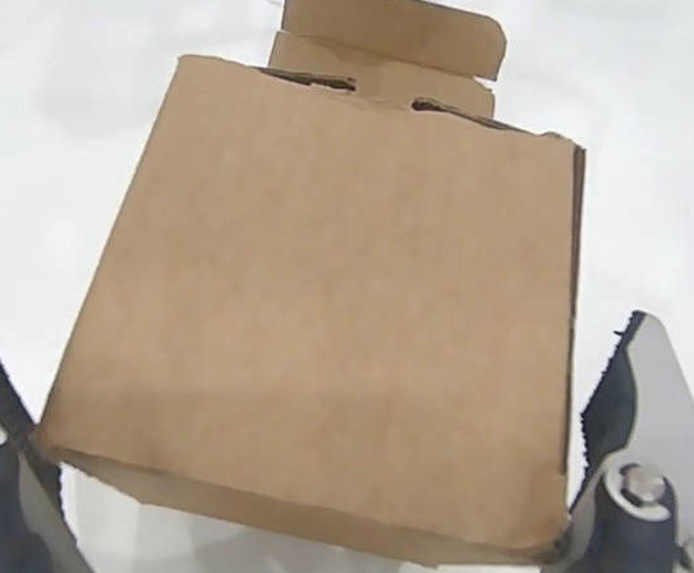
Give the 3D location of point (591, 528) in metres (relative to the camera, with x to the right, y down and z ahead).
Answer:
(0.032, 0.032, 0.081)

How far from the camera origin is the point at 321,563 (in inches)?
6.14

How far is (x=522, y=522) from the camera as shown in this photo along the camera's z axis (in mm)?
86

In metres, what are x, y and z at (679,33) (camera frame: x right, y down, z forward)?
(0.140, -0.106, 0.259)

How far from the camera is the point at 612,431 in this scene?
0.10 m

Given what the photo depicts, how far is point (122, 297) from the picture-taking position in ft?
0.31

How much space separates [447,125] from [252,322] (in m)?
0.05

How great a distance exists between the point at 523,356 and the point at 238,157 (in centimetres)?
5.9

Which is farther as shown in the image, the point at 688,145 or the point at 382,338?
the point at 688,145

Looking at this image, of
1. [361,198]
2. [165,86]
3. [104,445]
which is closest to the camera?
[104,445]

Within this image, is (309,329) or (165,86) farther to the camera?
(165,86)

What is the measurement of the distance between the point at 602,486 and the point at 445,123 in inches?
2.70

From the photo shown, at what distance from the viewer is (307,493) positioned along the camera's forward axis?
84 millimetres

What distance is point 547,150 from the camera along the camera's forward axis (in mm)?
118

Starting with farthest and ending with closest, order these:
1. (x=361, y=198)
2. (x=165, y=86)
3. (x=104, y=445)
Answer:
(x=165, y=86) → (x=361, y=198) → (x=104, y=445)

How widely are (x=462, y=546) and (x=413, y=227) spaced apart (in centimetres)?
5.1

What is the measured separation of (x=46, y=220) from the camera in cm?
18.7

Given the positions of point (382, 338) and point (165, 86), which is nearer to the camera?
point (382, 338)

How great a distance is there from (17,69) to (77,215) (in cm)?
6.7

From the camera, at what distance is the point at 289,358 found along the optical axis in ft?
0.30

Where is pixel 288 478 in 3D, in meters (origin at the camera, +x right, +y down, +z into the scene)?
(-0.008, 0.027, 0.085)

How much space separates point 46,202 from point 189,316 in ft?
0.41

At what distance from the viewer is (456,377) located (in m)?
0.09
